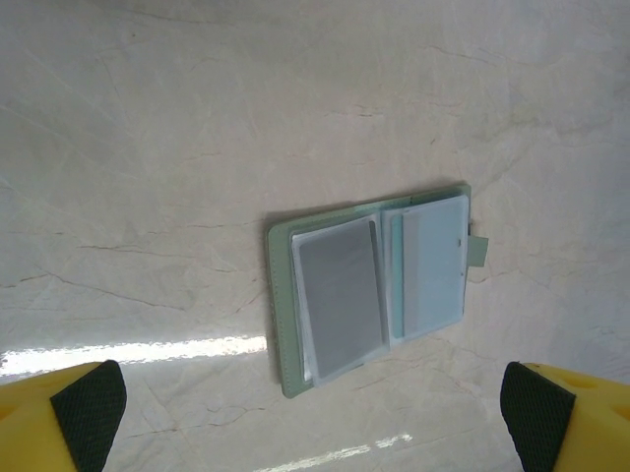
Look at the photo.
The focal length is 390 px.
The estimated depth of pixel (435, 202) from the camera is 0.245 m.
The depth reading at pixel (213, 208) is 0.186 m.
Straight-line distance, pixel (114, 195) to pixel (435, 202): 0.182 m.
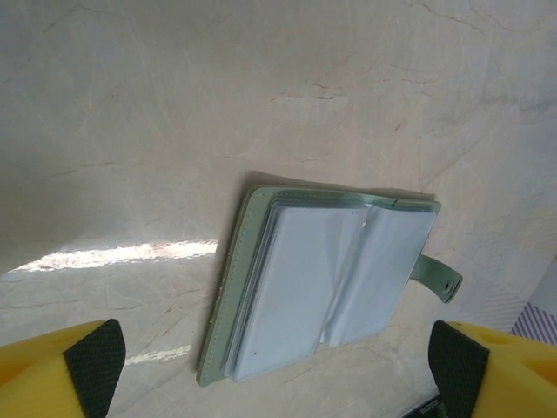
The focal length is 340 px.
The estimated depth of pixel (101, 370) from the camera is 0.082 m.
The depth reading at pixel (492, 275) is 0.390 m.
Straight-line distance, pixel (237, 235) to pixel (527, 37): 0.228 m.
